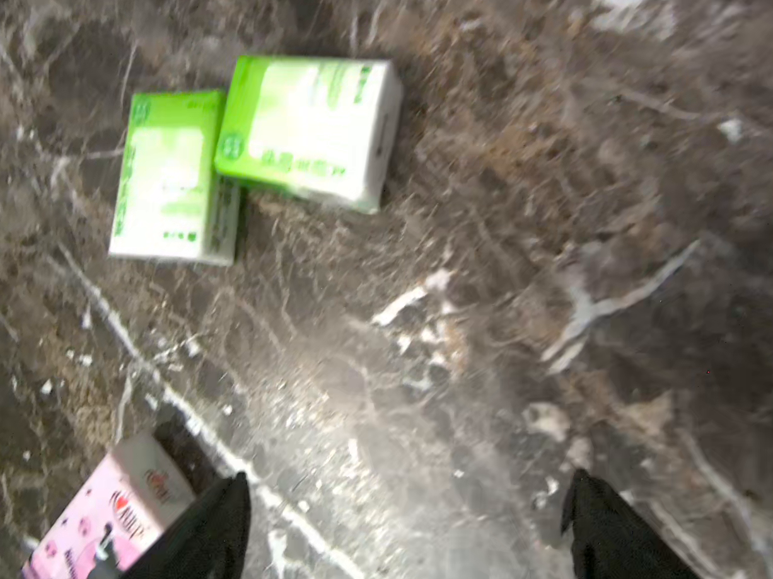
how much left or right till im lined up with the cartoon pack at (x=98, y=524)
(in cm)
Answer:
13.2 left
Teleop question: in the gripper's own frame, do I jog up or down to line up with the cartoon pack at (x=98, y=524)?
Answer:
down
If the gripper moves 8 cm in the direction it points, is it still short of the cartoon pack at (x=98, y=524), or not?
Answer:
no
